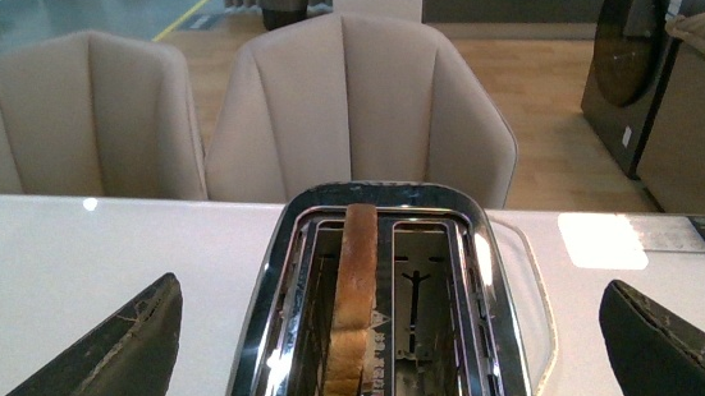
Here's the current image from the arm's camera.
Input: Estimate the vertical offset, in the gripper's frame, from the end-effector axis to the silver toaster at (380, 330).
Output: down 14.0 centimeters
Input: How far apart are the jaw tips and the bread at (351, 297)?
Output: 15.9 centimeters
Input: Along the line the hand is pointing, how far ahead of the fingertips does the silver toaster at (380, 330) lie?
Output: 12.4 centimeters
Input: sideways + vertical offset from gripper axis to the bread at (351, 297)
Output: left 0.7 centimeters, down 10.8 centimeters
